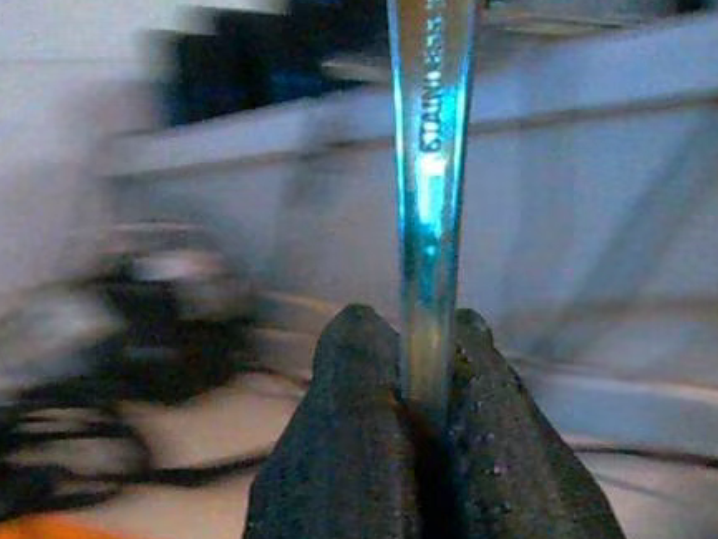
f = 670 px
the spot at column 688, row 354 vs the stainless steel utensil seen at column 428, row 97 nearer camera ... The stainless steel utensil seen at column 428, row 97
nearest pick (the spot at column 577, row 330, the spot at column 471, row 5) ... The spot at column 471, row 5
depth at the spot at column 707, row 427 ... 14.2 in
distance from camera to the spot at column 642, row 440 ... 14.9 in
measured distance the spot at column 707, row 427 to the stainless steel utensil seen at column 428, row 97 ... 14.1 in
sensor-to-spot at column 249, row 506 distance ... 2.5 in
range the spot at column 642, row 440 to the spot at column 670, row 322 ... 2.8 in
the spot at column 670, row 322 depth (from camera) ... 14.2 in
